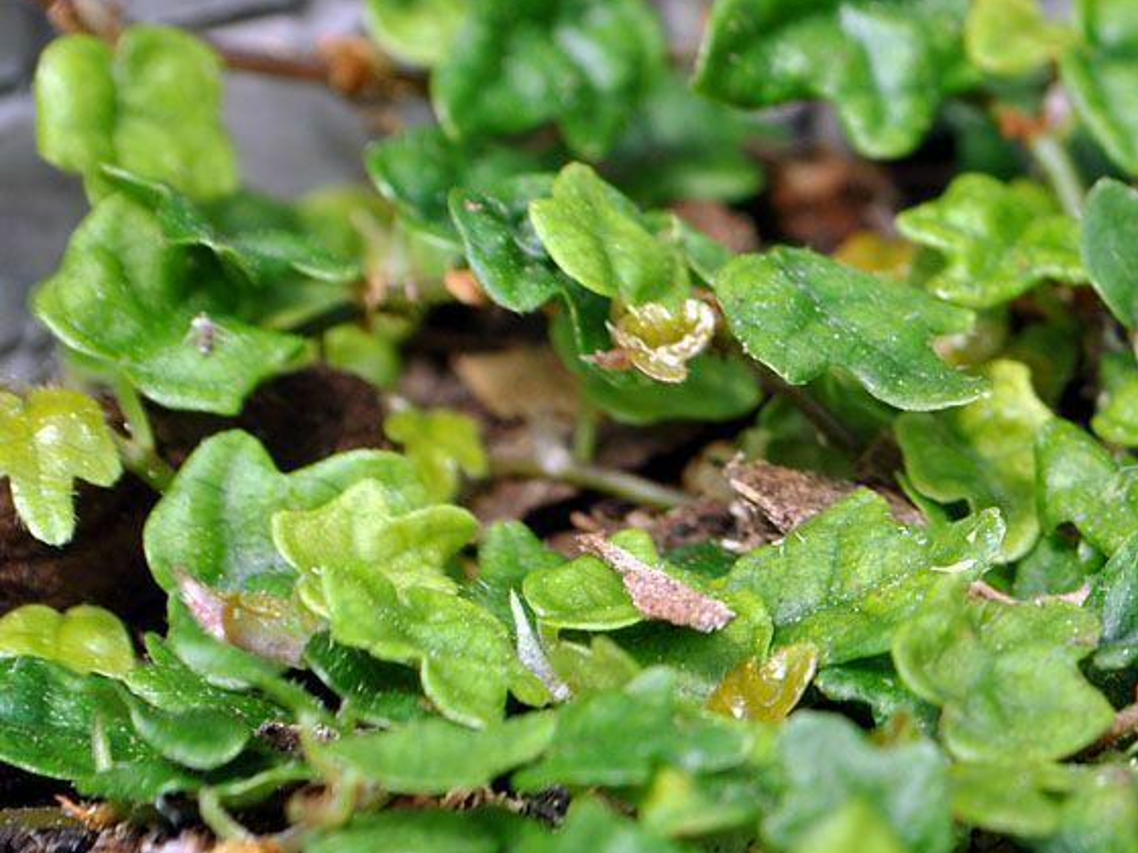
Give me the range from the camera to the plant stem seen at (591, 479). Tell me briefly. 13.1 cm, roughly.
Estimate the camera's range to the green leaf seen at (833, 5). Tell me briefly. The green leaf seen at (833, 5) sits about 13.4 cm away.
